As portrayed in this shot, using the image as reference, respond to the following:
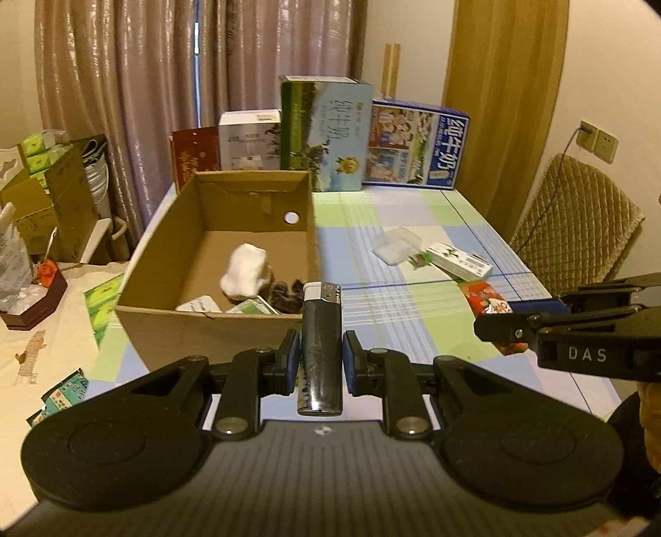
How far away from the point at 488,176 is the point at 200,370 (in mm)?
1105

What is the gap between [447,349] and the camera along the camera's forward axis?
407mm

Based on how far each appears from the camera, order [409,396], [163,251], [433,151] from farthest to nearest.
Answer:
[433,151] > [163,251] > [409,396]

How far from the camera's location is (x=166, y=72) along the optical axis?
1.18 meters

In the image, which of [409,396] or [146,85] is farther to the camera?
[146,85]

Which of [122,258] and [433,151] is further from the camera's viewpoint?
[122,258]

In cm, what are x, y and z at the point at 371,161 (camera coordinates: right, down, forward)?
(12.3, -25.5, 75.7)

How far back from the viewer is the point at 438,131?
0.71 metres

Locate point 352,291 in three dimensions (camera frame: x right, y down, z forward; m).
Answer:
(0.046, 0.051, 0.491)

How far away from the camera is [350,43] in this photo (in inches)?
50.12

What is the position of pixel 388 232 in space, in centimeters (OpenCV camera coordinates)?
(13.7, -5.7, 62.9)

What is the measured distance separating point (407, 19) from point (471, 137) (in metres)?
0.50

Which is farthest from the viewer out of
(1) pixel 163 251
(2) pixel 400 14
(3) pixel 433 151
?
(2) pixel 400 14

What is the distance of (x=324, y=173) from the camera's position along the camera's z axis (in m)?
0.72

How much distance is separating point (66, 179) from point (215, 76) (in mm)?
851

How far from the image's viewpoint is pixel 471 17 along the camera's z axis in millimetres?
583

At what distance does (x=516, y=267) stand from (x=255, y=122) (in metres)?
0.65

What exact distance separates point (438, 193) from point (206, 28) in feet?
4.19

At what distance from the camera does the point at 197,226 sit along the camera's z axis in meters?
0.54

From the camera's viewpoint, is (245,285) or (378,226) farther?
(378,226)

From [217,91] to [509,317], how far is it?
5.191 feet

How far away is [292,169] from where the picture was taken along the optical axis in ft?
2.27

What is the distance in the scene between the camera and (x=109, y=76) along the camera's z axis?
1048mm
